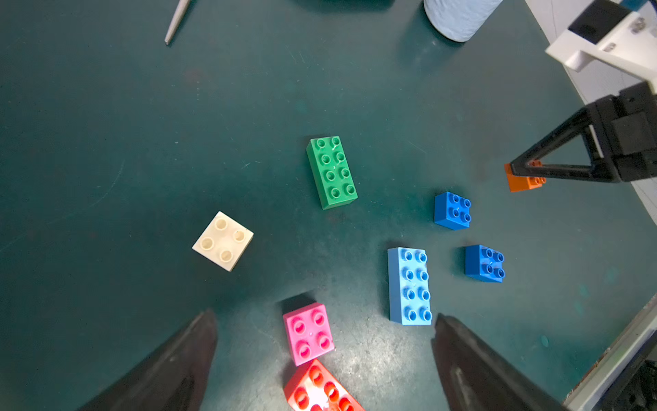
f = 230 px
Query: Distance-wise, which is closer to the fingertips: the pink brick located at (x=308, y=334) or the cream brick located at (x=223, y=240)?
a: the pink brick
b: the cream brick
Result: a
Query: Figure out the three-component gripper-frame offset to the red brick located at (x=320, y=391).
a: left by 0cm, down by 10cm and forward by 3cm
b: left by 0cm, up by 10cm and forward by 3cm
Result: a
